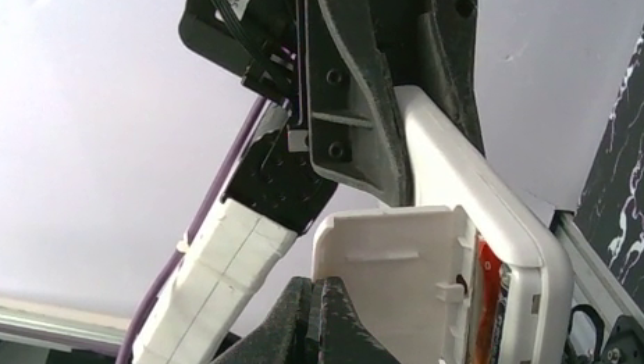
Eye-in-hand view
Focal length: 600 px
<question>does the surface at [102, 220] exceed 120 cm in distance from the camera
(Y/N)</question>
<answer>N.</answer>
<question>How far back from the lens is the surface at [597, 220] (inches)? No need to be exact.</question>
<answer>26 in.</answer>
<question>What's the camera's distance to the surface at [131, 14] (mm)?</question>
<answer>706 mm.</answer>
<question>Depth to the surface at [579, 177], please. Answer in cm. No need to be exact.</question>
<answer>73 cm.</answer>
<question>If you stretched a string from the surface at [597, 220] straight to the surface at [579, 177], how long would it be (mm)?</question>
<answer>90 mm.</answer>
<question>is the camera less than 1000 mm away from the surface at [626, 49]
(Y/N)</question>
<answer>Y.</answer>
